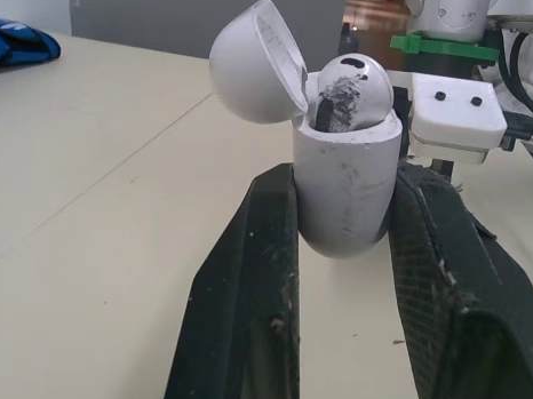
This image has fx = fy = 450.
**Question:** The lid width? Spell it out.
**Answer:** Two centimetres.

